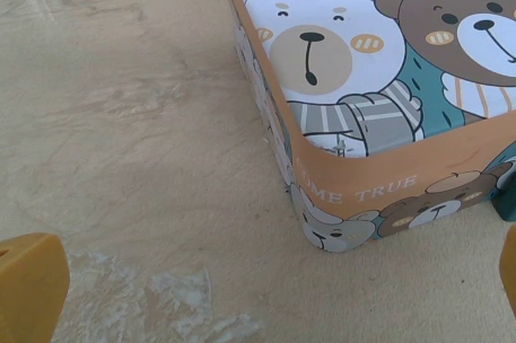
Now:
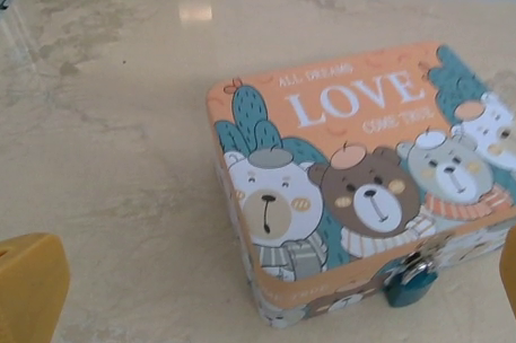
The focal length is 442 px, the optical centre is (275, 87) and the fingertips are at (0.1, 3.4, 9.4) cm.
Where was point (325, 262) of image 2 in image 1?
[420, 125]
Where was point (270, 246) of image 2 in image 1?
[318, 103]
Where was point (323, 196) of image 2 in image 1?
[404, 32]
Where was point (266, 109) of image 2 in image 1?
out of view
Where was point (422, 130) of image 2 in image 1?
out of view
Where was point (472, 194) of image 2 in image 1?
out of view
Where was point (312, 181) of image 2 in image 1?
[383, 12]
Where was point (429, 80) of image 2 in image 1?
out of view
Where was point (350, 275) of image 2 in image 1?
[455, 160]
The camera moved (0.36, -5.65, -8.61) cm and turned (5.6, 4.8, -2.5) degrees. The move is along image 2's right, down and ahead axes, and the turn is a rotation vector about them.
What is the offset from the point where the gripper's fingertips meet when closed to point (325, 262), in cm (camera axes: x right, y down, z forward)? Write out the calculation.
In image 1: (420, 125)
Lens distortion: small
Without the rotation = (420, 125) rotated by (-5.6, -4.8, 2.5) degrees = (379, 173)
Shift in y = 173 - 262 = -89 px
Pixels from centre = 173 - 87 = 86 px
Depth = (focal length * move down - pixels from centre * move ahead) / shift = (442 * (-5.65) - 86 * (-8.61)) / (-89) = (-2497.3 - (-740.46)) / (-89) = -1756.84 / (-89) = 19.7 cm
Right of the camera = (x - centre x) * depth / focal length = (325 - 275) * 19.7 / 442 = 2.2 cm
Down from the camera = (y - centre y) * depth / focal length = (262 - 87) * 19.7 / 442 = 7.8 cm
Offset = (right, down, depth) - fingertips = (2.2, 7.8, 19.7) - (0.1, 3.4, 9.4) = (2.1, 4.4, 10.3) cm
Between the fingers? no
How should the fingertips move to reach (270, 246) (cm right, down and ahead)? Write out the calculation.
In image 1: (318, 103)
Lens distortion: small
Without the rotation = (318, 103) rotated by (-5.6, -4.8, 2.5) degrees = (279, 147)
Shift in y = 147 - 246 = -99 px
Pixels from centre = 147 - 87 = 60 px
Depth = (focal length * move down - pixels from centre * move ahead) / shift = (442 * (-5.65) - 60 * (-8.61)) / (-99) = (-2497.3 - (-516.6)) / (-99) = -1980.7 / (-99) = 20.0 cm
Right of the camera = (x - centre x) * depth / focal length = (270 - 275) * 20.0 / 442 = -0.2 cm
Down from the camera = (y - centre y) * depth / focal length = (246 - 87) * 20.0 / 442 = 7.2 cm
Offset = (right, down, depth) - fingertips = (-0.2, 7.2, 20.0) - (0.1, 3.4, 9.4) = (-0.3, 3.8, 10.6) cm
Between the fingers? no
